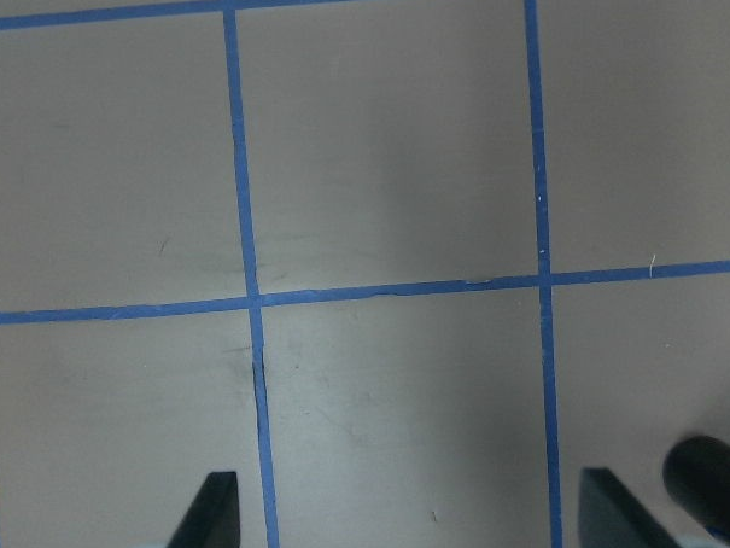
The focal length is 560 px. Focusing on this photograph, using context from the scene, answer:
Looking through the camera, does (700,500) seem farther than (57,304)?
No

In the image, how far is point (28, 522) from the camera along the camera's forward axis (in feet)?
1.55

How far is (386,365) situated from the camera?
0.46 metres

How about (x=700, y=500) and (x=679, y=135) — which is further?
(x=679, y=135)

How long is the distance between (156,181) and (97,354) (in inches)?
6.00

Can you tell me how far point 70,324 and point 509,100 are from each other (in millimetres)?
405

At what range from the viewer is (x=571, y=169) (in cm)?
45.4

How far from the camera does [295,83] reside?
45.1 centimetres

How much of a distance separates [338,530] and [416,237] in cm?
25.7

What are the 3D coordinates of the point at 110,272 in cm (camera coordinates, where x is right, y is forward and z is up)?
(-21.0, 46.0, 0.1)

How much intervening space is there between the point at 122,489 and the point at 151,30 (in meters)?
0.38

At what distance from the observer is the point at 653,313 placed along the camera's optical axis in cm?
46.1

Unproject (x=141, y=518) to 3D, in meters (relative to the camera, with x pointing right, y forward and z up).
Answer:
(-0.190, 0.473, -0.209)

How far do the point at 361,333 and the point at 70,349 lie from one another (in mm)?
243

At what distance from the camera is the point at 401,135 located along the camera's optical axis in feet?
1.49

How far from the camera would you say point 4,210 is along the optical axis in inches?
18.02

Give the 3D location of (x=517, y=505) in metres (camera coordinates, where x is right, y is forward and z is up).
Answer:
(0.129, 0.471, -0.196)

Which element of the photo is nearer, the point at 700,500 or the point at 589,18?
the point at 700,500

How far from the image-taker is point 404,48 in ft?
1.47

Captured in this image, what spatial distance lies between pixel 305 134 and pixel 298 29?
83mm

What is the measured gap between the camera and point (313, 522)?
0.47m
